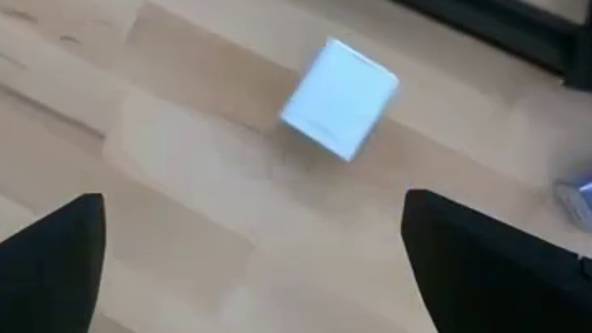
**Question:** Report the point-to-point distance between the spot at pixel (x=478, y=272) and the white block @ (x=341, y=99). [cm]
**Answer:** roughly 16.5 centimetres

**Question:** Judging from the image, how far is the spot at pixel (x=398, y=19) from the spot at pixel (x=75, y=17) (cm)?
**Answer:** roughly 16.7 centimetres

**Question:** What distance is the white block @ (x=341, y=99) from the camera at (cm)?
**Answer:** roughly 24.7 centimetres

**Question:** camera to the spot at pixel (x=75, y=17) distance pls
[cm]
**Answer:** roughly 27.3 centimetres

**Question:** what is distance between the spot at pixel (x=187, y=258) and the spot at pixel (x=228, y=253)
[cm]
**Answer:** roughly 2.2 centimetres

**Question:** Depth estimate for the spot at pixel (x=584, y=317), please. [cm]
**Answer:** roughly 7.0 centimetres

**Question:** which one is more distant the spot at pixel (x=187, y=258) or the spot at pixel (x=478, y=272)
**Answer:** the spot at pixel (x=187, y=258)

